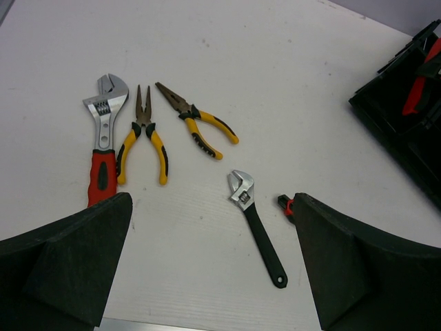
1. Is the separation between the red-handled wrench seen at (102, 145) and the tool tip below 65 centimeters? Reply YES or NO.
YES
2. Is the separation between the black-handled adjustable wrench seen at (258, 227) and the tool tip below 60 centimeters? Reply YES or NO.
YES
